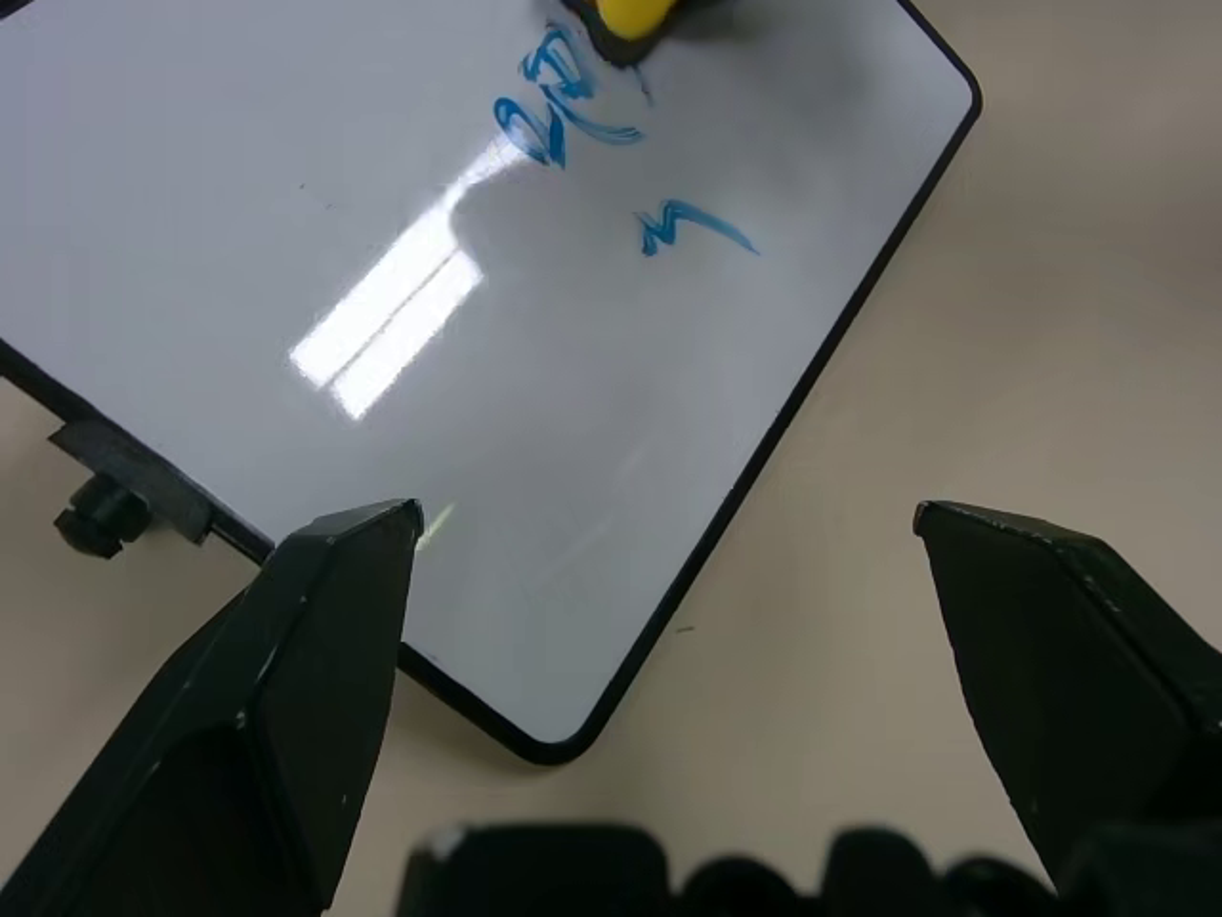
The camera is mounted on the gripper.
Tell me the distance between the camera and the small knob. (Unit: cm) About 13.9 cm
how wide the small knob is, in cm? About 1.4 cm
